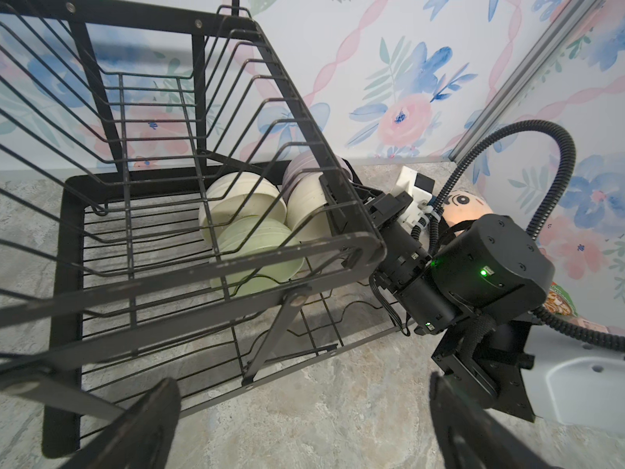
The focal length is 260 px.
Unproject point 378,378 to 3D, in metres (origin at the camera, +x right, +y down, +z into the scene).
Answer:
(0.088, 0.181, 0.351)

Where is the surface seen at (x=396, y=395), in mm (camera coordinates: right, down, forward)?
(110, 199, 345)

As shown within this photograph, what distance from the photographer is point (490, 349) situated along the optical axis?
9.13 inches

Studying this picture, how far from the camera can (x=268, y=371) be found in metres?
0.318

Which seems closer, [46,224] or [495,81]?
[46,224]

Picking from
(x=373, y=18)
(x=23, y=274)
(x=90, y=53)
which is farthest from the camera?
(x=373, y=18)

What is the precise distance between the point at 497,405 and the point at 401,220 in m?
0.184

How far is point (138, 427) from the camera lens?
0.069 m

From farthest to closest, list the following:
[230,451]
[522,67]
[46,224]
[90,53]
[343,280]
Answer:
[522,67] > [46,224] > [230,451] > [90,53] > [343,280]

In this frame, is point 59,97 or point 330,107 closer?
point 59,97

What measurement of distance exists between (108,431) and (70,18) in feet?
0.940

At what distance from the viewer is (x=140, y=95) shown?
37.6 cm

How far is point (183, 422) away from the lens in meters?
0.268

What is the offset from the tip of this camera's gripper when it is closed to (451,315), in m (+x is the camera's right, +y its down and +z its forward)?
(0.132, 0.019, 0.152)

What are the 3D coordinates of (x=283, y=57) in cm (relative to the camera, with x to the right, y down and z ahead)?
(-4.5, -25.6, 41.0)

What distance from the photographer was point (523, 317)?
0.223m

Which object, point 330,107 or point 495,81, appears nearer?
point 330,107

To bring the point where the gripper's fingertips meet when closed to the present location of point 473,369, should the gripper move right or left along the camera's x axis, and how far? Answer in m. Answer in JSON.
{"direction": "right", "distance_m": 0.143}

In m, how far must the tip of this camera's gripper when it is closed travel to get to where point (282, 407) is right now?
0.250

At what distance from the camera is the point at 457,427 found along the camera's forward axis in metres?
0.080

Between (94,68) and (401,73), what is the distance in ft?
1.574

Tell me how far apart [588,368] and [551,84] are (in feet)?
2.066

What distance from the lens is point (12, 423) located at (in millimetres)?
233

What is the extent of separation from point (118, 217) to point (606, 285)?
2.888ft

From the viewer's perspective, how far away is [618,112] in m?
0.491

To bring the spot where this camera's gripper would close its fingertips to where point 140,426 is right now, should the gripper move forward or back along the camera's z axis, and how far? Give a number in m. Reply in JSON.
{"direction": "back", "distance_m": 0.024}

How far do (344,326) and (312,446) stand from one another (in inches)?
5.45
